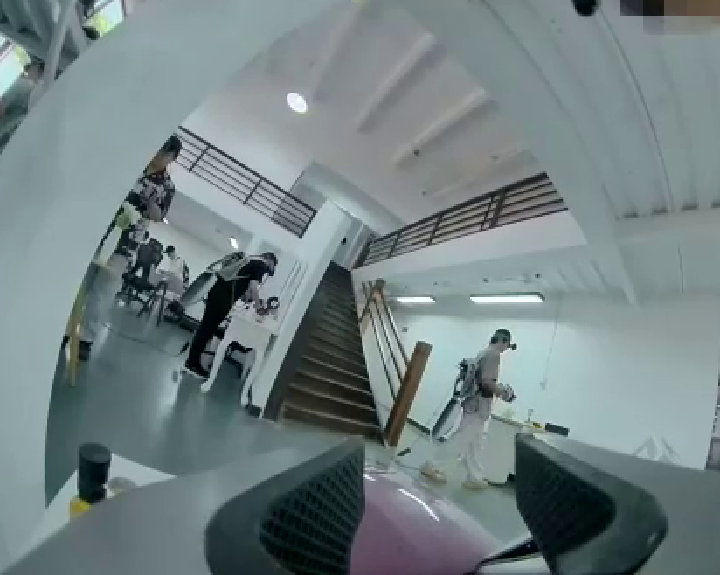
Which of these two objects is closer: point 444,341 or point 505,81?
point 505,81

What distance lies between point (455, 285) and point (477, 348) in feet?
3.906

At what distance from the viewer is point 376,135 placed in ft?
23.222

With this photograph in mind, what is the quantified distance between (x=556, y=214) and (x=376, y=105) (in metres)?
5.786

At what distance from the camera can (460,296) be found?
15.362ft

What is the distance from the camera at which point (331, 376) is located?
3260 millimetres

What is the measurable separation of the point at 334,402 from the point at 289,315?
3.853 feet

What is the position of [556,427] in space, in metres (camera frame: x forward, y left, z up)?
(1.930, -1.908, -1.431)

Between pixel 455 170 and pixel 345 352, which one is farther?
pixel 455 170

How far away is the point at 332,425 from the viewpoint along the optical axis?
2.643 meters

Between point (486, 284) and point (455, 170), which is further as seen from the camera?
point (455, 170)

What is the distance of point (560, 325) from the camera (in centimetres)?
269.5

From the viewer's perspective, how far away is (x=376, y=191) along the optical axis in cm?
743.9

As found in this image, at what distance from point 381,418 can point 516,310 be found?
8.166 ft

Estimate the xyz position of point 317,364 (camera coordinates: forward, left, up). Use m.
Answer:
(3.315, 0.559, -0.949)

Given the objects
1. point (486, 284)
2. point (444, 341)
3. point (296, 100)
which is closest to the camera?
point (486, 284)

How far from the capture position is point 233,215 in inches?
235.22

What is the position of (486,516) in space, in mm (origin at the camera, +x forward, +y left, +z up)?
(1391, -832, -1733)

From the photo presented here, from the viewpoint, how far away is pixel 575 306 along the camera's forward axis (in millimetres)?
2607

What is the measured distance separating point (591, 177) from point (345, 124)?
23.297 ft

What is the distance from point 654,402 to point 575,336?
1.228m

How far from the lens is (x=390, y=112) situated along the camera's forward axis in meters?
6.167

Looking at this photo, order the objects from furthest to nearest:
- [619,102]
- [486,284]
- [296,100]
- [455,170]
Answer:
[455,170] → [296,100] → [486,284] → [619,102]
